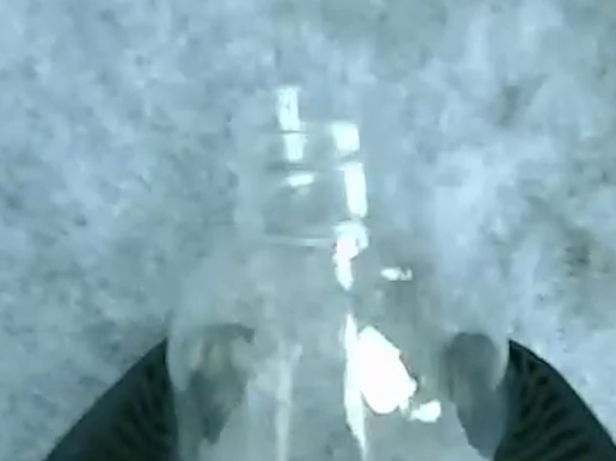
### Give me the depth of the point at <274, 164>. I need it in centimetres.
Relative to the camera, the point at <274, 164> sits at a depth of 10.4 centimetres.

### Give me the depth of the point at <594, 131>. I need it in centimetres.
Relative to the camera, the point at <594, 131> sits at a depth of 10.0 centimetres.

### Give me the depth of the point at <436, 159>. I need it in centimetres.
Relative to the camera, the point at <436, 159> sits at a depth of 10.4 centimetres.

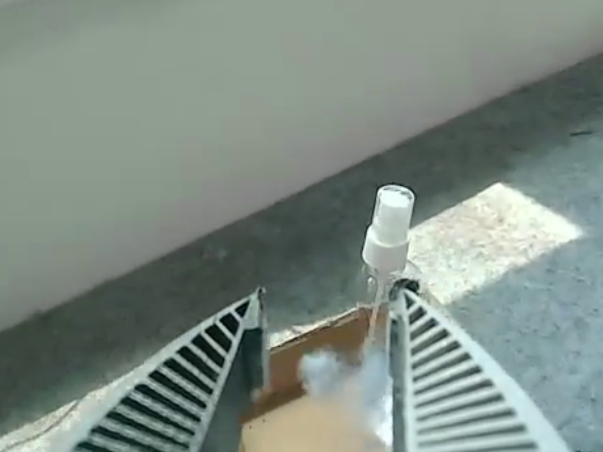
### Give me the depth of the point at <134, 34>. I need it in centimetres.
Relative to the camera, the point at <134, 34> sits at a depth of 40.9 centimetres.

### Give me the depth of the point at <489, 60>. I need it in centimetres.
Relative to the camera, the point at <489, 60> sits at a depth of 58.1 centimetres.

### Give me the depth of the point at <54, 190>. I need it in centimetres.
Relative to the camera, the point at <54, 190> sits at a depth of 44.3 centimetres.

